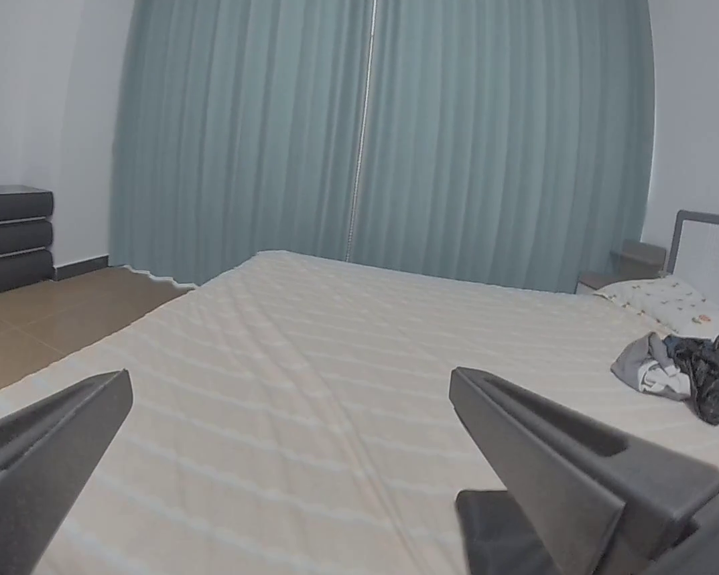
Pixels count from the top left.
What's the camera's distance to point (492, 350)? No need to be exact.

0.9 m

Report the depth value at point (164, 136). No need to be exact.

1.8 m

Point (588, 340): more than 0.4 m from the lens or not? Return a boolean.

true

